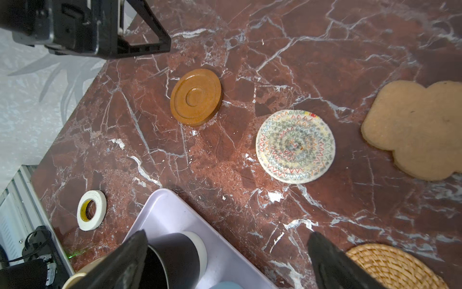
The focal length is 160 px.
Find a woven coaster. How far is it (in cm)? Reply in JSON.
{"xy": [294, 146], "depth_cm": 23.7}
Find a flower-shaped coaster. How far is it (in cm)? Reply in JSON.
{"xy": [415, 130], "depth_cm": 19.6}
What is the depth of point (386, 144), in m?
0.202
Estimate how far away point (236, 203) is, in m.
0.251
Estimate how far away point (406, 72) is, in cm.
21.9
